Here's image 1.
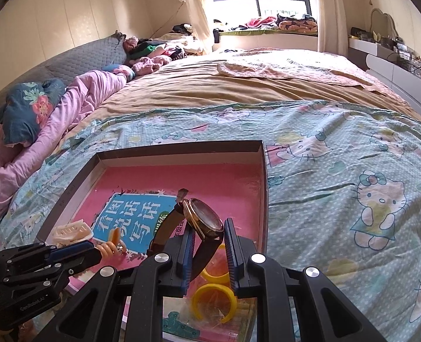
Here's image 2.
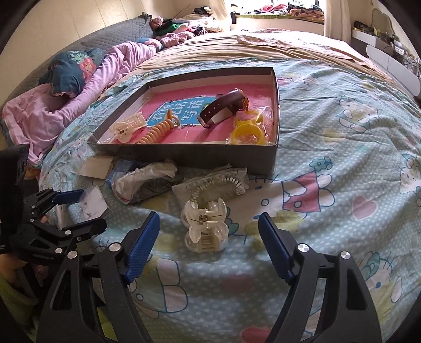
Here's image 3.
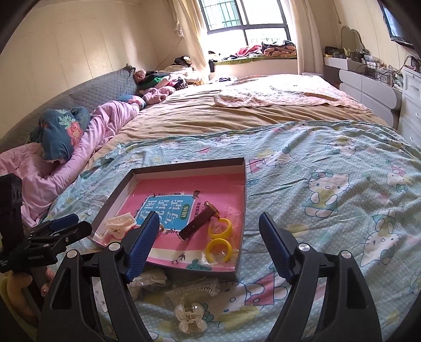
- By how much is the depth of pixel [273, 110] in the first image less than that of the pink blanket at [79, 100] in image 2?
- 139 mm
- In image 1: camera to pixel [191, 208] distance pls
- approx. 110 mm
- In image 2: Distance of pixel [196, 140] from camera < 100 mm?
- no
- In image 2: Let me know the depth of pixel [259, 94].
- approx. 246 mm
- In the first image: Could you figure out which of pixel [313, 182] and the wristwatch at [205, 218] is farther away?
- pixel [313, 182]
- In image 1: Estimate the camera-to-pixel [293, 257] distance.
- approx. 140 mm
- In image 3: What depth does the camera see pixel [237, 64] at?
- approx. 2248 mm
